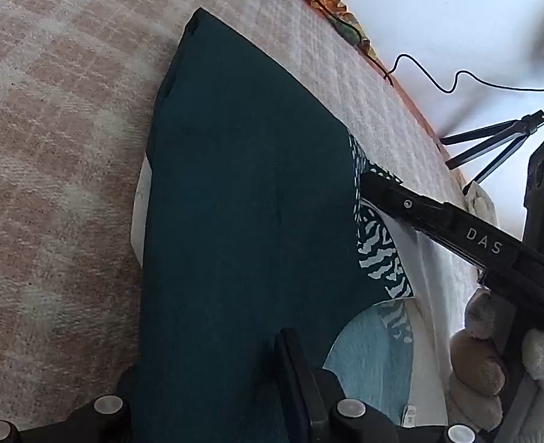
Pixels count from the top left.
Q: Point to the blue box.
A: The camera can't see the blue box from here.
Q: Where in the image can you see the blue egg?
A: I can't see the blue egg here.
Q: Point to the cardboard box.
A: This image doesn't seem to have a cardboard box in it.
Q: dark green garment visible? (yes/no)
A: yes
